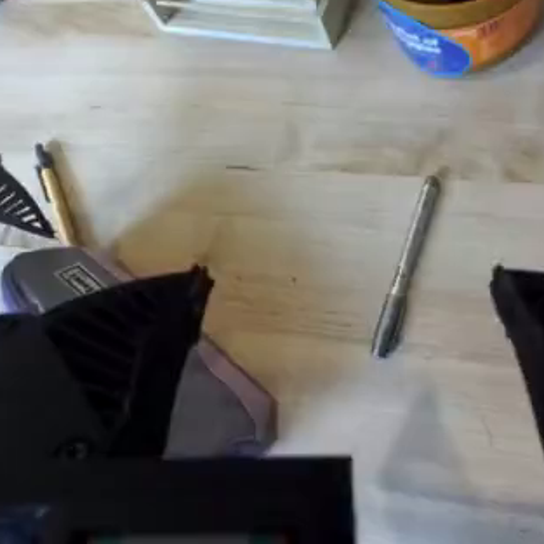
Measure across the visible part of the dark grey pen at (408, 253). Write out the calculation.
Real size ~ 14.1 cm
Edge pixels: (380, 356), (431, 175)
Size in the image = sqrt((431 - 380)**2 + (356 - 175)**2) = 188 px
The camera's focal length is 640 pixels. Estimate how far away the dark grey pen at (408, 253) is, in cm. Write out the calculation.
Depth = focal length * real size / size in the image = 640 * 14.1 / 188 = 48.0 cm
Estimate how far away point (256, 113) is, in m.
0.556
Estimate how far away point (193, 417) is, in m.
0.397
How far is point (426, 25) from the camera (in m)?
0.455
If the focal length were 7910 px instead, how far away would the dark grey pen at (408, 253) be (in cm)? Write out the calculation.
Depth = focal length * real size / size in the image = 7910 * 14.1 / 188 = 593.2 cm
